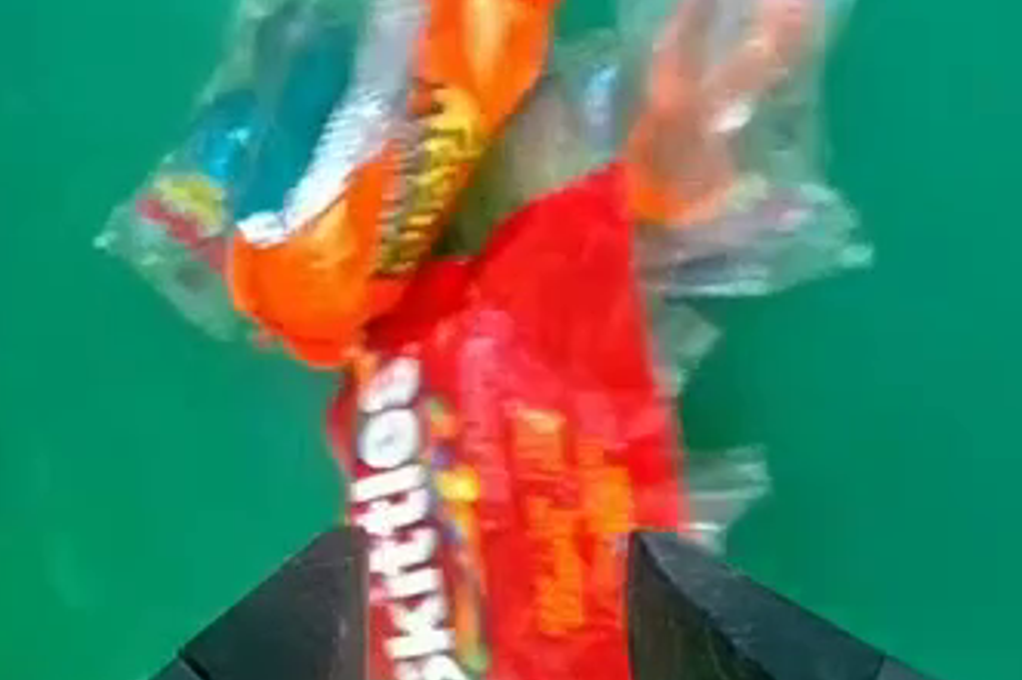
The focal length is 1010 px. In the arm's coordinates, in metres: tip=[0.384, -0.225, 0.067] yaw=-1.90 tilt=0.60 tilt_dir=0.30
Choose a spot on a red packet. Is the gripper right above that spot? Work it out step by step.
Red packet: pixel (503, 426)
Going straight down, the gripper lands at: (598, 574)
Error right in the picture ~ -0.015 m
Error up in the picture ~ 0.022 m
Picture right, in the arm's axes = (cos(yaw), sin(yaw)) = (cos(-1.90), sin(-1.90)) = (-0.323, -0.946)
Picture up, in the arm's axes = (-sin(yaw), cos(yaw)) = (0.946, -0.323)
Move = error right * picture right + error up * picture up = -0.015 * (-0.323, -0.946) + 0.022 * (0.946, -0.323) = (0.026, 0.007) m
Target = tip + move = (0.384, -0.225) + (0.026, 0.007) = (0.410, -0.218) m
Distance to move = sqrt(0.026**2 + 0.007**2) = 0.027 m
Lined up (within 0.02 m)? 0.027 >= 0.02, so no
